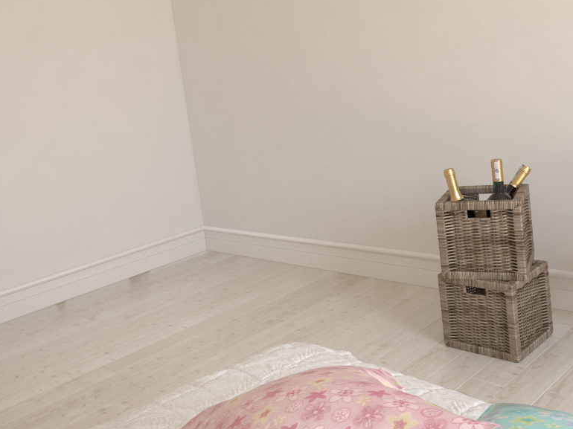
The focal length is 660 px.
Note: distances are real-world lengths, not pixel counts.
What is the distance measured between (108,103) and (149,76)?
1.07ft

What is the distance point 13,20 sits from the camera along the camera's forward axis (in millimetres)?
3182

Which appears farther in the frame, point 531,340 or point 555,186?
point 555,186

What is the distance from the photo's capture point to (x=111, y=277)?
3.68 meters

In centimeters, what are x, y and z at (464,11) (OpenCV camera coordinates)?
(71, -81, 258)

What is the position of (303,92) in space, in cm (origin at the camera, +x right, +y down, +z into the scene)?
(9, -62, 328)

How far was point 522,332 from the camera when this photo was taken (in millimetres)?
2276

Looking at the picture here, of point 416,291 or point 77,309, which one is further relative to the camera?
point 77,309

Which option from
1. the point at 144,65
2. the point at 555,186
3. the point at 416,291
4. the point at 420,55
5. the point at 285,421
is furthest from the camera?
the point at 144,65

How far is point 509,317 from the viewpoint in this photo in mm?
2220

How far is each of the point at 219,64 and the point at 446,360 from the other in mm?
2119

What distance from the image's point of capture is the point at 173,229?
398 cm

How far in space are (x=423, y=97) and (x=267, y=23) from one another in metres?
0.99

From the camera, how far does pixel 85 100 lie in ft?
11.5

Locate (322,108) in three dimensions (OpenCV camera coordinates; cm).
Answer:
(18, -53, 322)

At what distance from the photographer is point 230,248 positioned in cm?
398

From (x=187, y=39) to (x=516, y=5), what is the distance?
2.02 metres

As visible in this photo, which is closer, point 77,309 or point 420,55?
point 420,55

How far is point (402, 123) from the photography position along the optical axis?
2.92m

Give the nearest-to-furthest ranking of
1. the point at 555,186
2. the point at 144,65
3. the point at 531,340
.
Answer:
the point at 531,340, the point at 555,186, the point at 144,65

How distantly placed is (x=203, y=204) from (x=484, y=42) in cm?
209

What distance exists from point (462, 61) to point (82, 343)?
200 cm

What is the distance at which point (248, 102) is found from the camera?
3.59 m
